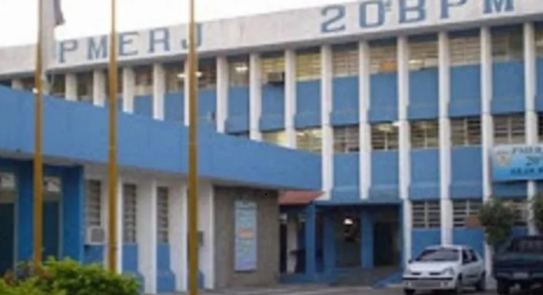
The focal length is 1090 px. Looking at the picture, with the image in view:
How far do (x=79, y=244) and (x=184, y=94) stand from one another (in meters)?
21.8

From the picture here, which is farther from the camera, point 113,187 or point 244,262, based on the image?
point 244,262

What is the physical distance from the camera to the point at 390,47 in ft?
150

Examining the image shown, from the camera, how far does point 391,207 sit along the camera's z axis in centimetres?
4622

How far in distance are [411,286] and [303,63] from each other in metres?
16.2

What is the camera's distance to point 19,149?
77.4 ft

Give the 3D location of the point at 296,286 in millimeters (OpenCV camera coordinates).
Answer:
(904, 5023, 39463)

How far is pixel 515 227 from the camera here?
4270 centimetres

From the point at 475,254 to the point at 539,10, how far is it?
35.5 ft

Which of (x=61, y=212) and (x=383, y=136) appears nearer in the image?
(x=61, y=212)

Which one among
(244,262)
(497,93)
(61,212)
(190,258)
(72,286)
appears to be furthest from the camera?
(497,93)

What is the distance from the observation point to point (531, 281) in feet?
106

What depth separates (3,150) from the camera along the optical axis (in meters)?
23.5

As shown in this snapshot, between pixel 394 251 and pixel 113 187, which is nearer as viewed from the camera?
pixel 113 187

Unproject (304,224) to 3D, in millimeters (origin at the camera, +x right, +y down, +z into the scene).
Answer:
(1403, 3242, 45810)

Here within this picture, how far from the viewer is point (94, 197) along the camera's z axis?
29.6 m

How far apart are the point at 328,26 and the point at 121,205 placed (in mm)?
17627

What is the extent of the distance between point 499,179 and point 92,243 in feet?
65.6

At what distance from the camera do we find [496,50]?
1722 inches

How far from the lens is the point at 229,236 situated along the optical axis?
35.9 meters

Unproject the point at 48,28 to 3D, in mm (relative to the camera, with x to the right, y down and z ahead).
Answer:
(-3862, -2069, 18904)

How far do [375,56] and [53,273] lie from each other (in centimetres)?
3321

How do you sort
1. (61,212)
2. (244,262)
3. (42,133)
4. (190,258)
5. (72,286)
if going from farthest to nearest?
(244,262) > (61,212) > (42,133) > (190,258) > (72,286)
